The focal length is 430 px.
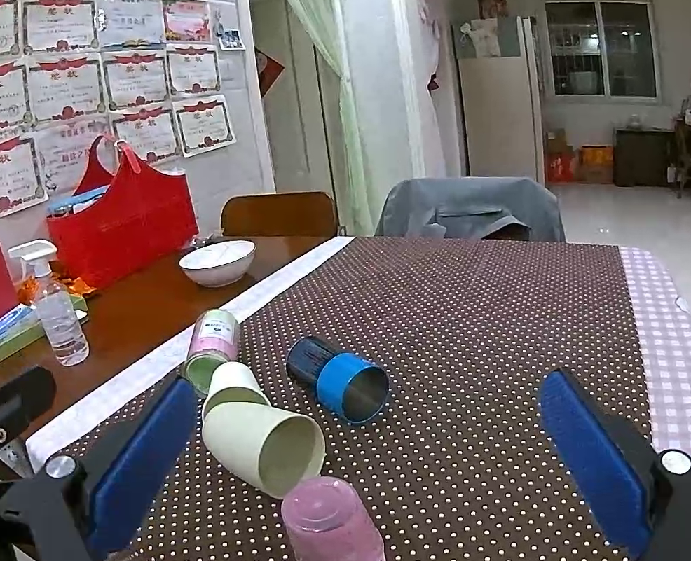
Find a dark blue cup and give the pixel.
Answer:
(339, 378)

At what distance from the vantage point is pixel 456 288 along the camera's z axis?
0.708 m

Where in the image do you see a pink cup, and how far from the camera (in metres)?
(330, 530), 0.249 metres

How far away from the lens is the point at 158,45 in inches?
48.61

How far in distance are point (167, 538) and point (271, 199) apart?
114.3 cm

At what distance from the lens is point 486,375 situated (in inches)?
19.03

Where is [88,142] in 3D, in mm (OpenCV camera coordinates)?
(-768, -394, 1072)

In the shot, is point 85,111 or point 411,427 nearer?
point 411,427

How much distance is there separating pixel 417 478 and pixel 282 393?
0.210 metres

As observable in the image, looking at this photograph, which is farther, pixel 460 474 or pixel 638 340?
pixel 638 340

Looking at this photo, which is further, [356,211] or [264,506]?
[356,211]

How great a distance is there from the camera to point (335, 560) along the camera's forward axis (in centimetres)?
25.6

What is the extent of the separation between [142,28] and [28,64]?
46.1cm

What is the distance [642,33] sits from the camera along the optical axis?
3.387 meters

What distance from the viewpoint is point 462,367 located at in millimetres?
506

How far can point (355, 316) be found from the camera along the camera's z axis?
0.674 metres

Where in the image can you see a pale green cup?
[263,446]

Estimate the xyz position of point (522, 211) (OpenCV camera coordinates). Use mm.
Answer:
(464, -179, 1060)

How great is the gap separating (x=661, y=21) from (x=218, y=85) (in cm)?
481.6

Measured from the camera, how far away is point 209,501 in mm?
357
